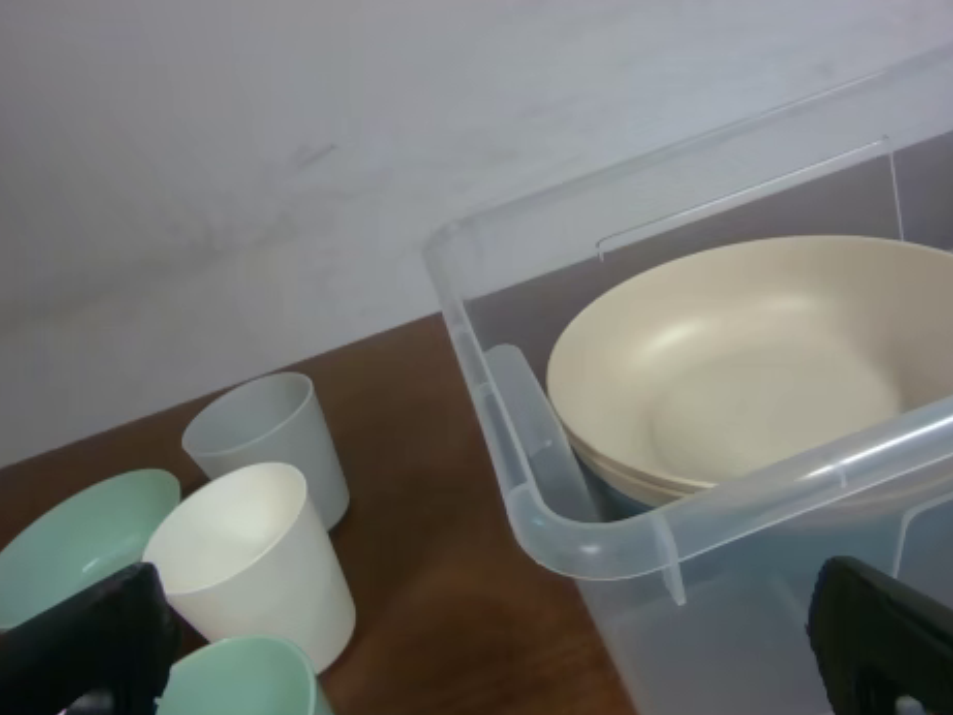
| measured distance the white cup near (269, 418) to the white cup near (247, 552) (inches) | 4 |
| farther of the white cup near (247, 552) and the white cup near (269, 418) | white cup near (269, 418) |
